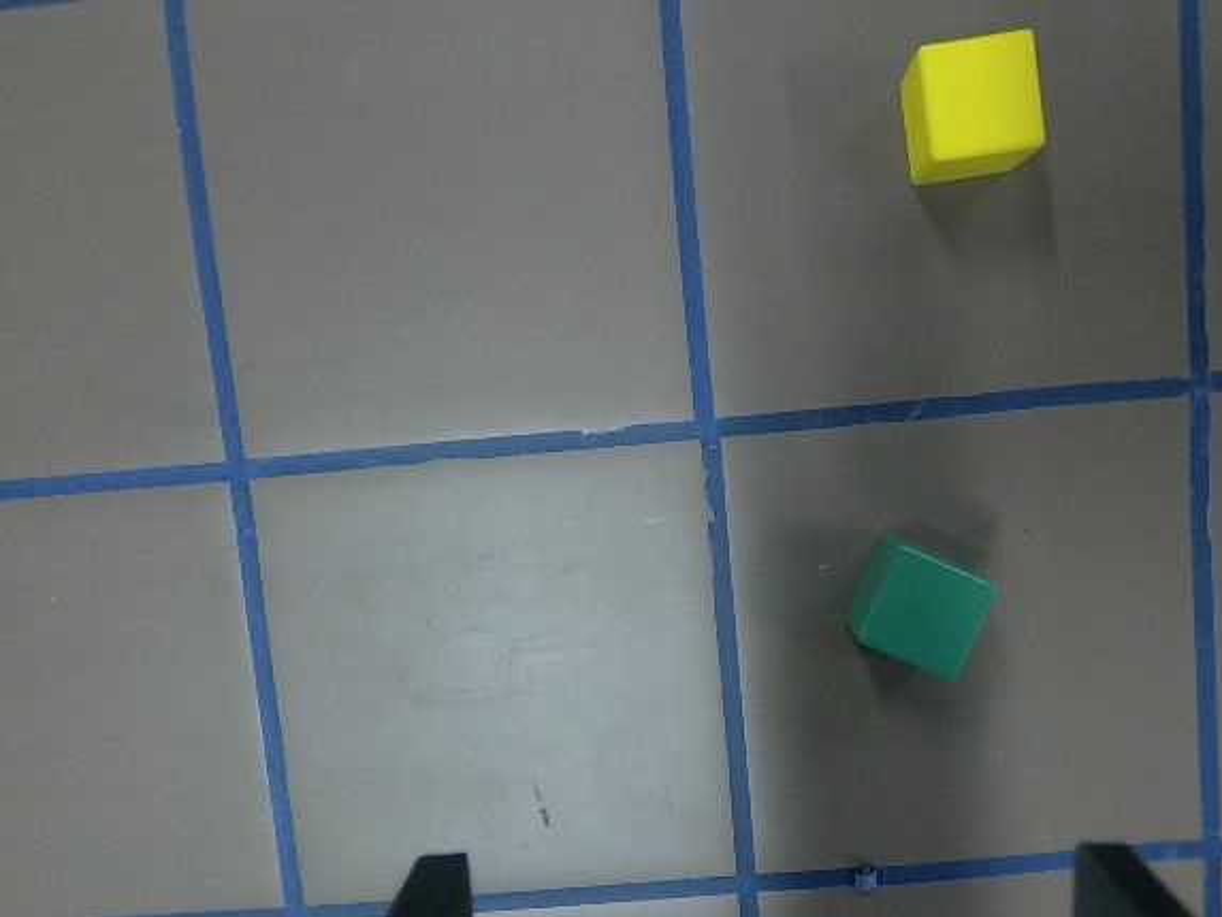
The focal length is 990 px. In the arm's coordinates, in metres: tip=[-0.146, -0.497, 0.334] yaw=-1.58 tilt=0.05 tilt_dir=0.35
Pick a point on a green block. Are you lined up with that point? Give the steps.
Green block: at (918, 608)
Where the gripper would land: (731, 586)
Error right in the image ≈ 0.083 m
Error up in the image ≈ -0.004 m
Image right, in the arm's axes = (cos(yaw), sin(yaw)) = (cos(-1.58), sin(-1.58)) = (-0.009, -1.000)
Image up, in the arm's axes = (-sin(yaw), cos(yaw)) = (1.000, -0.009)
Move = error right × image right + error up × image up = 0.083 × (-0.009, -1.000) + (-0.004) × (1.000, -0.009) = (-0.005, -0.083) m
Target = tip + move = (-0.146, -0.497) + (-0.005, -0.083) = (-0.151, -0.580) m
Distance to move = √((-0.005)² + (-0.083)²) = 0.083 m
Lined up (within 0.02 m)? 0.083 ≥ 0.02, so no
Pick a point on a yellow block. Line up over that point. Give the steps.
Yellow block: at (969, 90)
Where the gripper would land: (731, 586)
Error right in the image ≈ 0.106 m
Error up in the image ≈ 0.221 m
Image right, in the arm's axes = (cos(yaw), sin(yaw)) = (cos(-1.58), sin(-1.58)) = (-0.009, -1.000)
Image up, in the arm's axes = (-sin(yaw), cos(yaw)) = (1.000, -0.009)
Move = error right × image right + error up × image up = 0.106 × (-0.009, -1.000) + 0.221 × (1.000, -0.009) = (0.220, -0.108) m
Target = tip + move = (-0.146, -0.497) + (0.220, -0.108) = (0.074, -0.605) m
Distance to move = √(0.220² + (-0.108)²) = 0.245 m
Lined up to begin with (within 0.02 m)? 0.245 ≥ 0.02, so no
